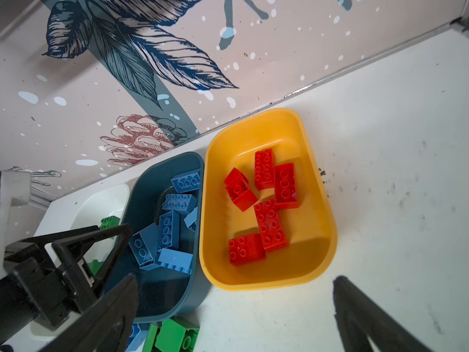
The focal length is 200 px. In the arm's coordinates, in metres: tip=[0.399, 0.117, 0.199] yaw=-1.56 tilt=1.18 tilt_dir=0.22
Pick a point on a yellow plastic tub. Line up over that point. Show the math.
Yellow plastic tub: pixel (292, 265)
Going straight down, the gripper lands at: (305, 314)
Gap right in the image ≈ -0.005 m
Gap up in the image ≈ 0.048 m
Image right, in the arm's axes = (cos(yaw), sin(yaw)) = (cos(-1.56), sin(-1.56)) = (0.011, -1.000)
Image up, in the arm's axes = (-sin(yaw), cos(yaw)) = (1.000, 0.011)
Move = gap right × image right + gap up × image up = -0.005 × (0.011, -1.000) + 0.048 × (1.000, 0.011) = (0.048, 0.006) m
New position = tip + move = (0.399, 0.117) + (0.048, 0.006) = (0.447, 0.123) m
Length of the move = √(0.048² + 0.006²) = 0.048 m
Lined up before the move (within 0.02 m)? 0.048 ≥ 0.02, so no
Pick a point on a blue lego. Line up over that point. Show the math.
Blue lego: pixel (174, 259)
Going straight down, the gripper lands at: (305, 314)
Gap right in the image ≈ -0.172 m
Gap up in the image ≈ 0.069 m
Image right, in the arm's axes = (cos(yaw), sin(yaw)) = (cos(-1.56), sin(-1.56)) = (0.011, -1.000)
Image up, in the arm's axes = (-sin(yaw), cos(yaw)) = (1.000, 0.011)
Move = gap right × image right + gap up × image up = -0.172 × (0.011, -1.000) + 0.069 × (1.000, 0.011) = (0.067, 0.173) m
New position = tip + move = (0.399, 0.117) + (0.067, 0.173) = (0.466, 0.290) m
Length of the move = √(0.067² + 0.173²) = 0.186 m
Lined up before the move (within 0.02 m)? 0.186 ≥ 0.02, so no
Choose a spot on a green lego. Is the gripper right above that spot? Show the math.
Green lego: pixel (176, 338)
Going straight down, the gripper lands at: (305, 314)
Gap right in the image ≈ -0.155 m
Gap up in the image ≈ -0.019 m
Image right, in the arm's axes = (cos(yaw), sin(yaw)) = (cos(-1.56), sin(-1.56)) = (0.011, -1.000)
Image up, in the arm's axes = (-sin(yaw), cos(yaw)) = (1.000, 0.011)
Move = gap right × image right + gap up × image up = -0.155 × (0.011, -1.000) + (-0.019) × (1.000, 0.011) = (-0.021, 0.155) m
New position = tip + move = (0.399, 0.117) + (-0.021, 0.155) = (0.378, 0.272) m
Length of the move = √((-0.021)² + 0.155²) = 0.156 m
Lined up (within 0.02 m)? 0.156 ≥ 0.02, so no
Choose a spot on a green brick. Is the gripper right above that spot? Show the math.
Green brick: pixel (153, 329)
Going straight down, the gripper lands at: (305, 314)
Gap right in the image ≈ -0.196 m
Gap up in the image ≈ -0.010 m
Image right, in the arm's axes = (cos(yaw), sin(yaw)) = (cos(-1.56), sin(-1.56)) = (0.011, -1.000)
Image up, in the arm's axes = (-sin(yaw), cos(yaw)) = (1.000, 0.011)
Move = gap right × image right + gap up × image up = -0.196 × (0.011, -1.000) + (-0.010) × (1.000, 0.011) = (-0.012, 0.196) m
New position = tip + move = (0.399, 0.117) + (-0.012, 0.196) = (0.387, 0.313) m
Length of the move = √((-0.012)² + 0.196²) = 0.196 m
Lined up (within 0.02 m)? 0.196 ≥ 0.02, so no
